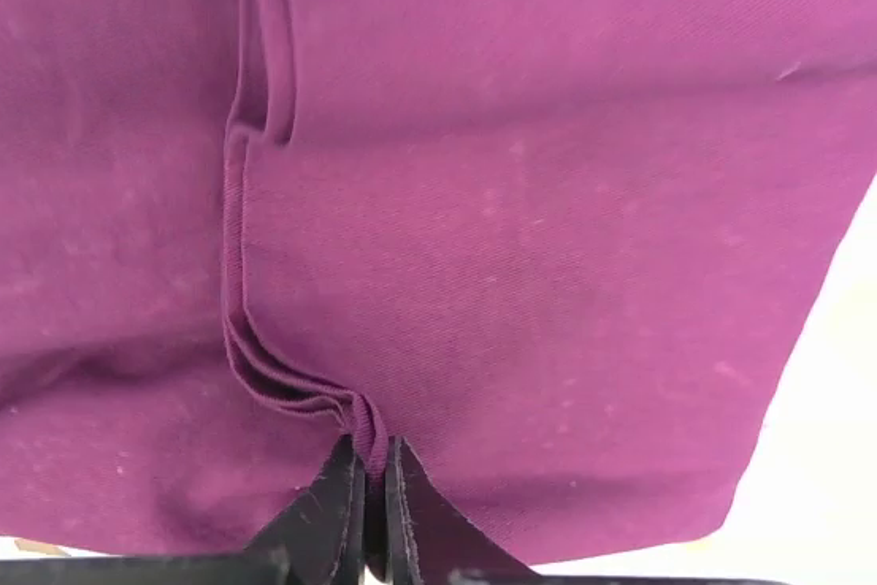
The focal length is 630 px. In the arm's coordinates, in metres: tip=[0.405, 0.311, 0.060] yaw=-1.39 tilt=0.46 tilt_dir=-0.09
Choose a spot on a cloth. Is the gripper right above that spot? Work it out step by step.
Cloth: at (513, 227)
Spot straight below the gripper: (369, 421)
Gap right in the picture: about 0.033 m
Gap up in the picture: about 0.050 m
Picture right, in the arm's axes = (cos(yaw), sin(yaw)) = (cos(-1.39), sin(-1.39)) = (0.180, -0.984)
Picture up, in the arm's axes = (-sin(yaw), cos(yaw)) = (0.984, 0.180)
Move = gap right * picture right + gap up * picture up = 0.033 * (0.180, -0.984) + 0.050 * (0.984, 0.180) = (0.055, -0.023) m
Goal = tip + move = (0.405, 0.311) + (0.055, -0.023) = (0.460, 0.288) m
Length of the move = sqrt(0.055^2 + (-0.023)^2) = 0.060 m
Lined up (within 0.02 m)? 0.060 >= 0.02, so no
